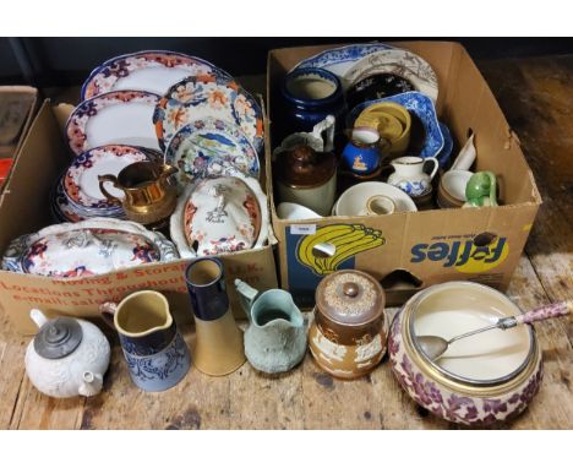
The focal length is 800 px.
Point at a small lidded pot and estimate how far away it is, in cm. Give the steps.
Location: (349, 324)
Opposite edges: (345, 377), (352, 270)
Span in pixels = √((352 − 345)² + (377 − 270)²) = 107 px
Real span ≈ 17.3 cm
Depth = focal length × real span / span in pixels = 800 × 17.3 / 107 = 129.3 cm
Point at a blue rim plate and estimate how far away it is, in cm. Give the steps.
Location: (141, 63)
Opposite edges: (85, 81), (225, 71)
Span in pixels = √((225 − 85)² + (81 − 71)²) = 140 px
Real span ≈ 28.8 cm
Depth = focal length × real span / span in pixels = 800 × 28.8 / 140 = 164.6 cm
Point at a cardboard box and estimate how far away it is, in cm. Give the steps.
Location: (435, 228)
Opposite edges: (283, 287), (516, 137)
Span in pixels = √((516 − 283)² + (287 − 137)²) = 277 px
Real span ≈ 47.5 cm
Depth = focal length × real span / span in pixels = 800 × 47.5 / 277 = 137.2 cm
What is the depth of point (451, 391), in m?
1.209
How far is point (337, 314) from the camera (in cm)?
125.8
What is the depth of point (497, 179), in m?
1.472
